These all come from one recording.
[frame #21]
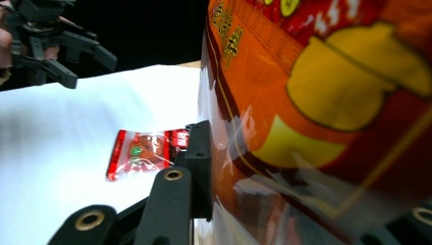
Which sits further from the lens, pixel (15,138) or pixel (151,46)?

pixel (151,46)

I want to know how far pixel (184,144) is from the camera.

42cm

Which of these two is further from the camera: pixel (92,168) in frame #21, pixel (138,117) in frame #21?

pixel (138,117) in frame #21

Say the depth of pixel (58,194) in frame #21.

33cm

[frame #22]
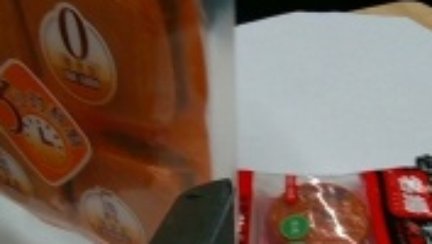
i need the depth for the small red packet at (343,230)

30cm

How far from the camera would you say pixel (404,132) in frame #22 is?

41cm

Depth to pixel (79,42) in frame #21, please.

35cm

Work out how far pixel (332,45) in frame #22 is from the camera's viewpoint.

55cm

